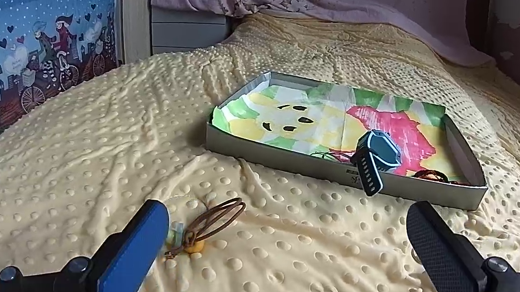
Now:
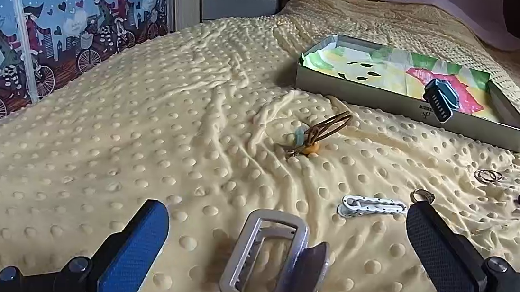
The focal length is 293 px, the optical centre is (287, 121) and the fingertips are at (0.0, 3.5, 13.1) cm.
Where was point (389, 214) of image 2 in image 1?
out of view
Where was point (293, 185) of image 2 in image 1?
out of view
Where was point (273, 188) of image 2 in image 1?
out of view
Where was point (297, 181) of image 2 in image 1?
out of view
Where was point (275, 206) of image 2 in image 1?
out of view
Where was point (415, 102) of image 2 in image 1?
[341, 167]
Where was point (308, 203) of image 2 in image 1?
out of view
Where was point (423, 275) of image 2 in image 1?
out of view
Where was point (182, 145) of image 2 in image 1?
[70, 234]
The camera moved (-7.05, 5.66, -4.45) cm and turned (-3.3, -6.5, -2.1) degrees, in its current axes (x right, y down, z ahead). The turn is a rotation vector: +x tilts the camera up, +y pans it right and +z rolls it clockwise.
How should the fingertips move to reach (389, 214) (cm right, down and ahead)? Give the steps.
In image 1: out of view, so can't triangulate
Depth ≈ 20.0 cm
Right of the camera ≈ 7.6 cm
Down from the camera ≈ 6.9 cm
Offset = (right, down, depth) − fingertips = (7.6, 6.9, 20.0) − (0.0, 3.5, 13.1) = (7.6, 3.4, 6.9) cm
Would the fingertips close on that exact spot? no
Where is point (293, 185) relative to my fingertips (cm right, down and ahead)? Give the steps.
In image 1: out of view, so can't triangulate
Depth ≈ 20.6 cm
Right of the camera = (x − centre x) × depth ÷ focal length = (293 − 287) × 20.6 ÷ 293 = 0.4 cm
Down from the camera = (y − centre y) × depth ÷ focal length = (185 − 121) × 20.6 ÷ 293 = 4.5 cm
Offset = (right, down, depth) − fingertips = (0.4, 4.5, 20.6) − (0.0, 3.5, 13.1) = (0.4, 1.0, 7.5) cm
Would the fingertips close on that exact spot? no
